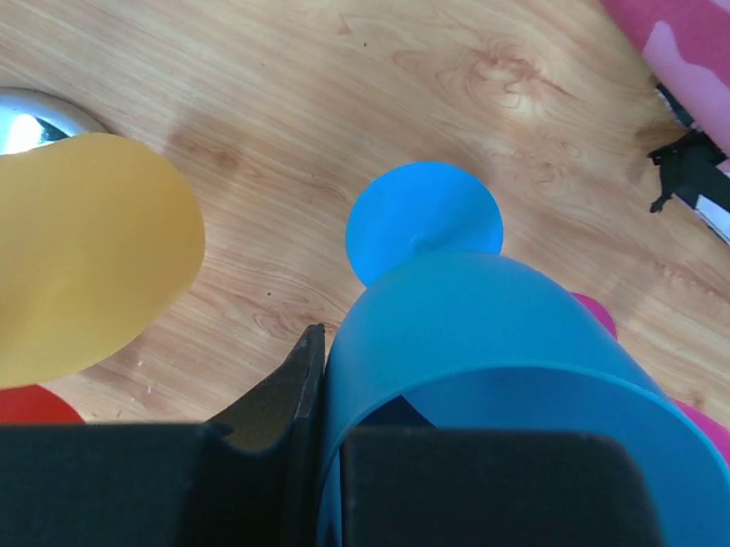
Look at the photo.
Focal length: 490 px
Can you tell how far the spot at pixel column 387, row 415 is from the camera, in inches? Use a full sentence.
The range from the camera to the spot at pixel column 387, row 415 is 3.2 in.
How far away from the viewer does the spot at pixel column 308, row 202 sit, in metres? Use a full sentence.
The spot at pixel column 308, row 202 appears at a camera distance of 0.285 m.
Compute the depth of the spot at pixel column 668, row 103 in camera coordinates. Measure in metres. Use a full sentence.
The spot at pixel column 668, row 103 sits 0.242 m from the camera.
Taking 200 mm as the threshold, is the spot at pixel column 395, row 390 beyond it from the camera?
no
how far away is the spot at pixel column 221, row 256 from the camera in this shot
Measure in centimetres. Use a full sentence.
Relative to the camera, the spot at pixel column 221, row 256 sits at a depth of 29.9 cm.
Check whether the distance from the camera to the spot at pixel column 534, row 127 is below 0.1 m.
no
